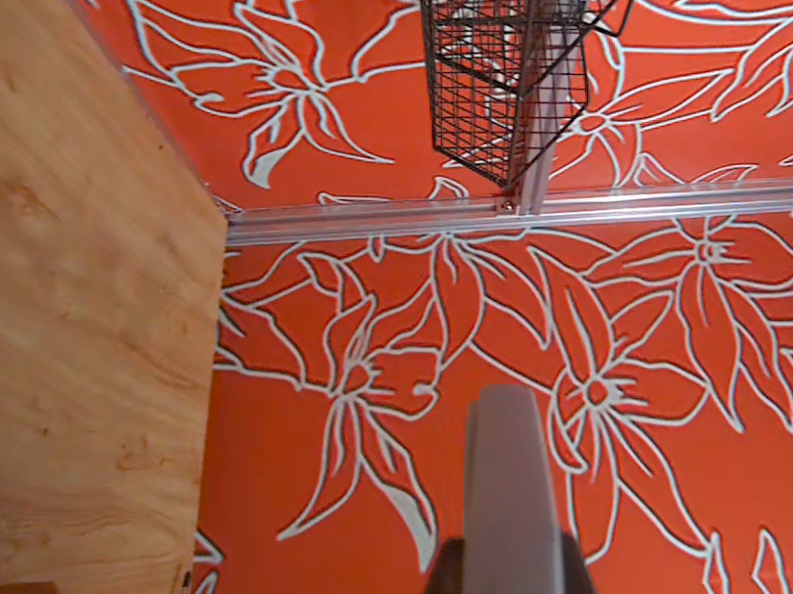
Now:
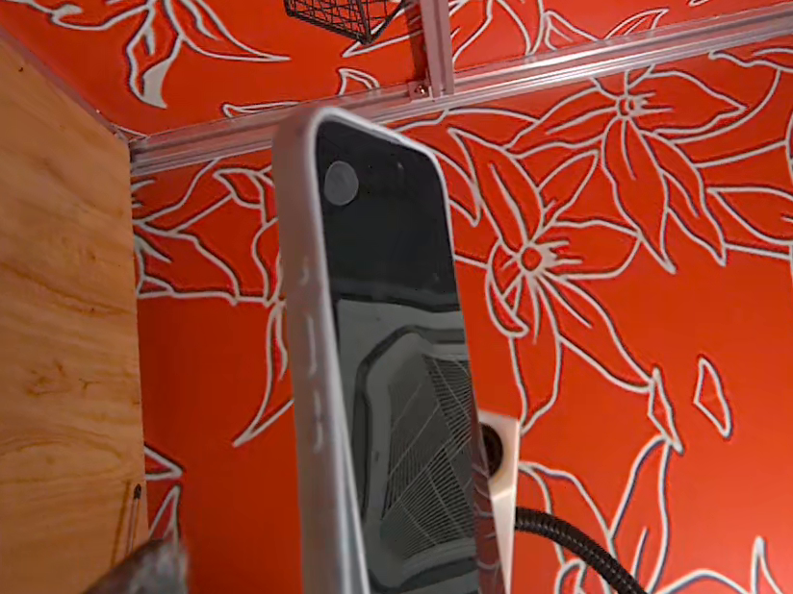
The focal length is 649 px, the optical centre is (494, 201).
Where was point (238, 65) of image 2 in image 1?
[345, 162]
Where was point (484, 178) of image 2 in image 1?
[558, 302]
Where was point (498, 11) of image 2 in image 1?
[597, 146]
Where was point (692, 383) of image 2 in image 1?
[752, 556]
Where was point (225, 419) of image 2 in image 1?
[272, 509]
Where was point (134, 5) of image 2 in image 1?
[270, 100]
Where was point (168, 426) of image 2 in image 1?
[217, 507]
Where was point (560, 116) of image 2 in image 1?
[639, 252]
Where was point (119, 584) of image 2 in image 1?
on the gripper
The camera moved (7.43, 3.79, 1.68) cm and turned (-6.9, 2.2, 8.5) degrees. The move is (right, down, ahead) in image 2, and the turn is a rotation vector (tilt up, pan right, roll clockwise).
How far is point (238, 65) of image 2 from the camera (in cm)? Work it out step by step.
Match in image 1: (345, 162)
Lens distortion: small, but non-square pixels can throw off triangulation
Depth ≈ 74.5 cm
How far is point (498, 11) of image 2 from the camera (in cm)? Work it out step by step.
Match in image 1: (597, 146)
Lens distortion: small, but non-square pixels can throw off triangulation
Depth ≈ 76.8 cm
